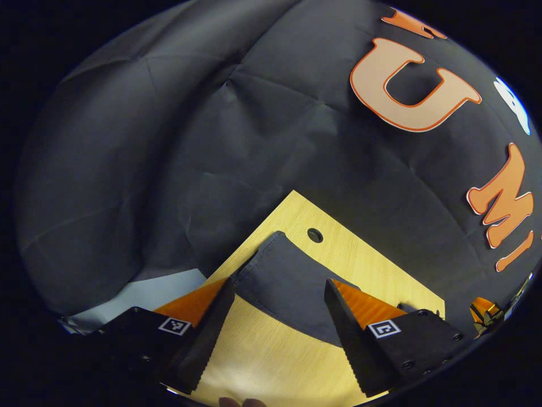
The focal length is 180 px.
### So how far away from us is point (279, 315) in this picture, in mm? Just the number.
237

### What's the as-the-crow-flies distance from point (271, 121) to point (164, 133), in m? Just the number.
0.296

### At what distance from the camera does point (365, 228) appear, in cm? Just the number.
53.1

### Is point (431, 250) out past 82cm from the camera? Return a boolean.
false

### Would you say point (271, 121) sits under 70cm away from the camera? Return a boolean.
true

